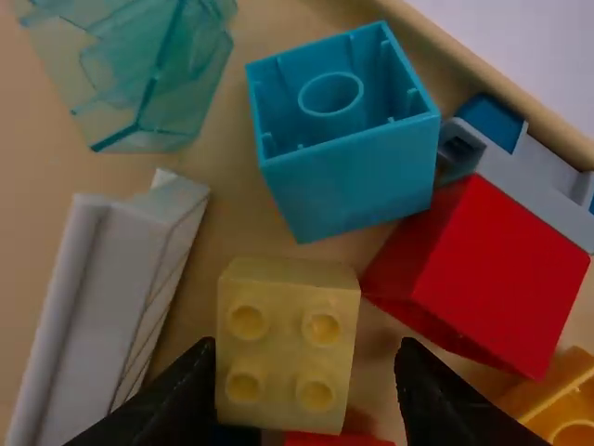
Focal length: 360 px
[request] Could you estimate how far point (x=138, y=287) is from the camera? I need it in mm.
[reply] Approximately 59 millimeters.
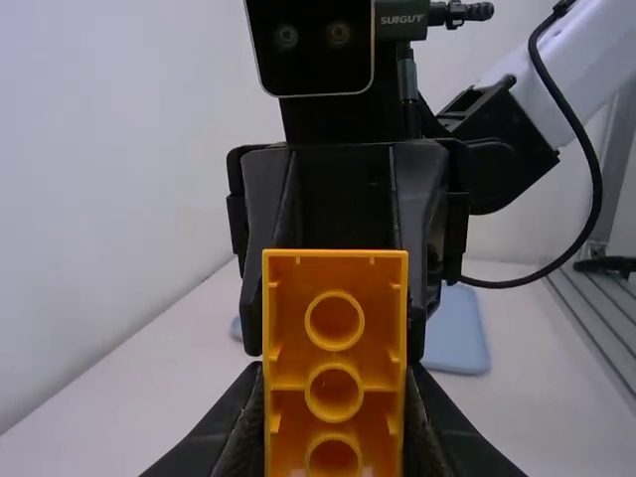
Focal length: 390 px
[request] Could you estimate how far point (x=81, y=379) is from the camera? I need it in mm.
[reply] Approximately 494 millimeters.
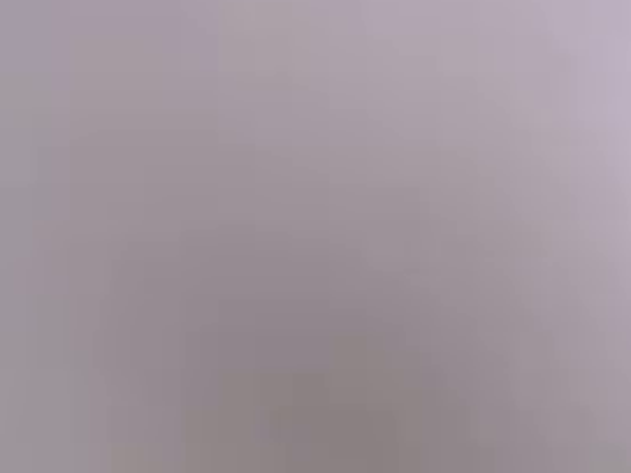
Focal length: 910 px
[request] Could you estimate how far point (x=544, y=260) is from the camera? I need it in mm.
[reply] Approximately 240 millimeters.
